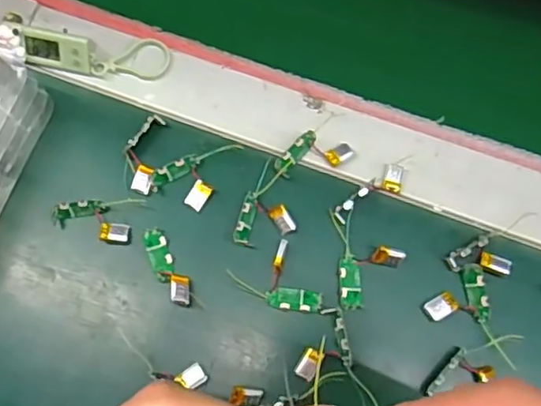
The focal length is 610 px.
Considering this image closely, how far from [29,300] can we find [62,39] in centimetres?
14.8

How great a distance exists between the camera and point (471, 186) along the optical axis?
32.9cm

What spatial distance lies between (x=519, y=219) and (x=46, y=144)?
0.258 m

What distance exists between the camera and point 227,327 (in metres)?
0.311

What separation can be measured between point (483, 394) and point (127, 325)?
0.659ft

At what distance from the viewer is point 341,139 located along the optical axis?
33.7cm

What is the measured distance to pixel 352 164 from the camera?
335 millimetres

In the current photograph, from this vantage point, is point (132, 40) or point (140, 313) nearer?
point (140, 313)

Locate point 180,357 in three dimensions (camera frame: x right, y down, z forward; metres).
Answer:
(-0.046, 0.078, 0.309)

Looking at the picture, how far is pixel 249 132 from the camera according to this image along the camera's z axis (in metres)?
0.338

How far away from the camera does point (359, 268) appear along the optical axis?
0.317 metres

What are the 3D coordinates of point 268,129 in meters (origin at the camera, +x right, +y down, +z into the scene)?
(-0.001, -0.041, 0.338)

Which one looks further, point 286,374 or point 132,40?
point 132,40

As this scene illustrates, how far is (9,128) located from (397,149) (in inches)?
8.22

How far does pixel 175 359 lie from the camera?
30.8 centimetres

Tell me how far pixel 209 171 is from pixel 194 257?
0.156ft

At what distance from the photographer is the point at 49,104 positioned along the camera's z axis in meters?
0.341

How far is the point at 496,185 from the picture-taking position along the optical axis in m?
0.328

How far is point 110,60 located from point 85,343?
0.526 ft

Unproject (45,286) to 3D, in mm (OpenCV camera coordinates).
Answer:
(-119, 44, 317)
